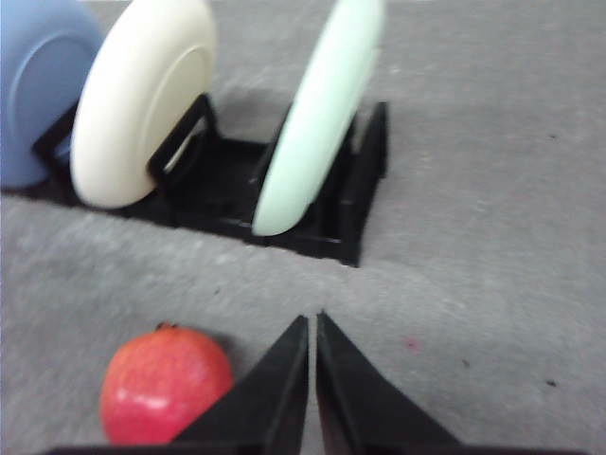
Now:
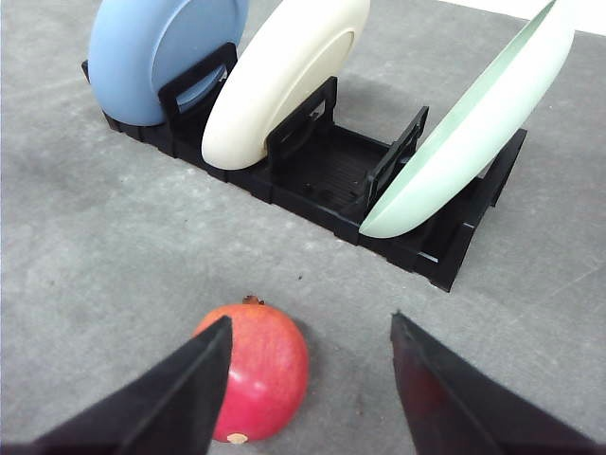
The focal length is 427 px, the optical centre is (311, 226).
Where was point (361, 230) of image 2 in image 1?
[254, 232]
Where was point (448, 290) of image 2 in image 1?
[356, 266]
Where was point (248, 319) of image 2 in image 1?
[153, 347]
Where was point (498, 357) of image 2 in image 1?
[410, 314]
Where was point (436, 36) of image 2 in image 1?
[308, 31]
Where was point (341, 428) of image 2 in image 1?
hidden
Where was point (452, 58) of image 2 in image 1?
hidden
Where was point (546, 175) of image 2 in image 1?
[427, 138]
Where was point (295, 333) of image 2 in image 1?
[208, 346]
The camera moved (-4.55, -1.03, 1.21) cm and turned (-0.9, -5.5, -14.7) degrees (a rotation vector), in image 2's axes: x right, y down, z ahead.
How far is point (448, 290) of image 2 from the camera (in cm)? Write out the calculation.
In image 1: (356, 266)
Lens distortion: small
Without the rotation = (356, 266) rotated by (0.9, 5.5, 14.7) degrees = (386, 275)
Shift in x = 386 − 448 = -62 px
Pixels from centre = 386 − 311 = 75 px
Depth = (focal length × move right − pixels from centre × move ahead) / shift = (427 × (-4.55) − 75 × 1.21) / (-62) = (-1942.85 − 90.75) / (-62) = -2033.6 / (-62) = 32.8 cm
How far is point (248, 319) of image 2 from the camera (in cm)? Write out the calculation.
In image 1: (153, 347)
Lens distortion: small
Without the rotation = (153, 347) rotated by (0.9, 5.5, 14.7) degrees = (175, 299)
Shift in x = 175 − 248 = -73 px
Pixels from centre = 175 − 311 = -136 px
Depth = (focal length × move right − pixels from centre × move ahead) / shift = (427 × (-4.55) − (-136) × 1.21) / (-73) = (-1942.85 − (-164.56)) / (-73) = -1778.29 / (-73) = 24.4 cm
